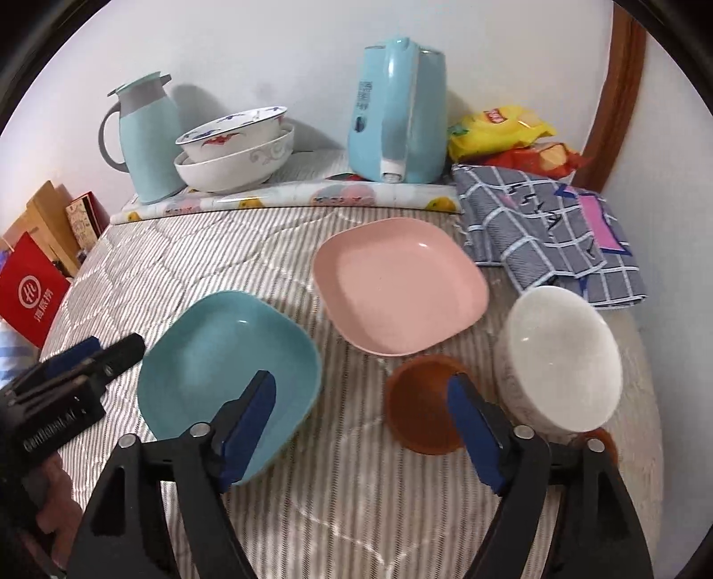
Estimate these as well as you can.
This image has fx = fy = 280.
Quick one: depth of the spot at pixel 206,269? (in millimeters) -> 277 millimetres
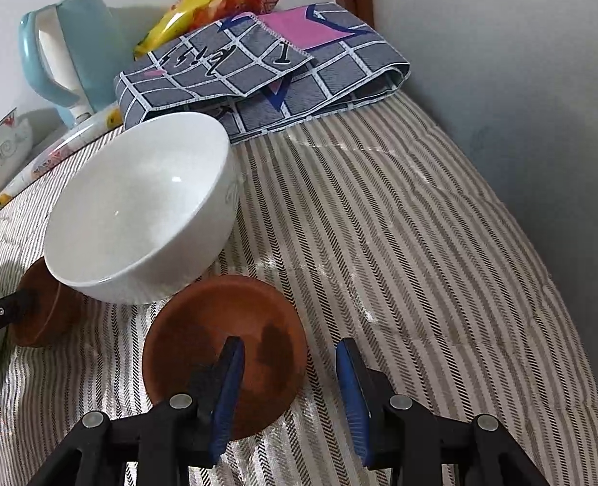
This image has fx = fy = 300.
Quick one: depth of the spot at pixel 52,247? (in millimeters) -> 123 millimetres
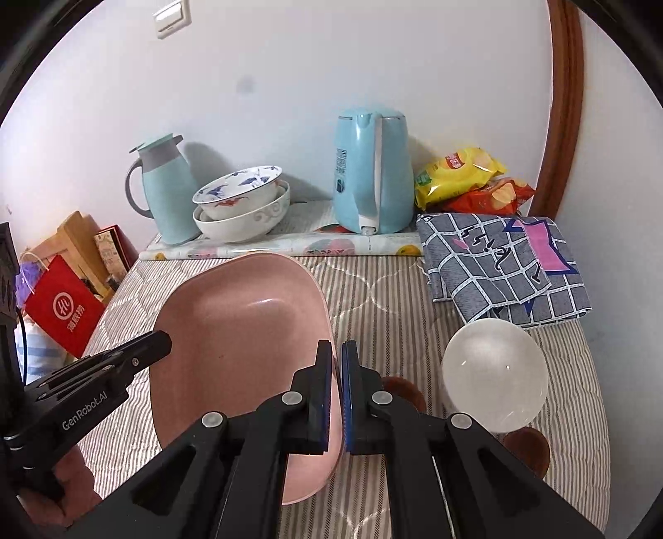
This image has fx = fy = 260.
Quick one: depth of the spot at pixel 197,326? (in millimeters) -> 168 millimetres
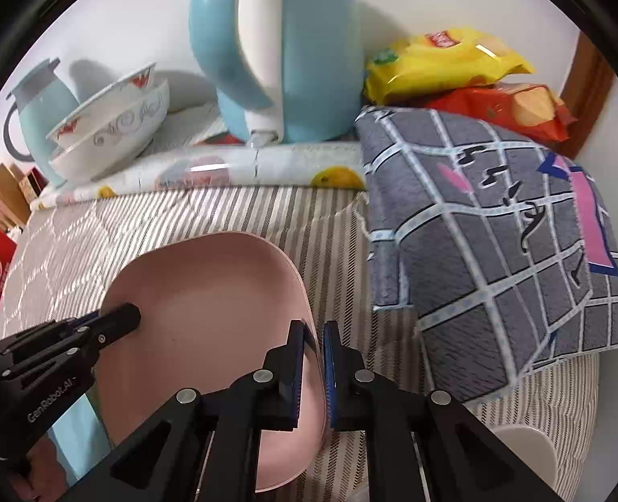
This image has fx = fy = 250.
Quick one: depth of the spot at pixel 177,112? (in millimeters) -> 297 millimetres
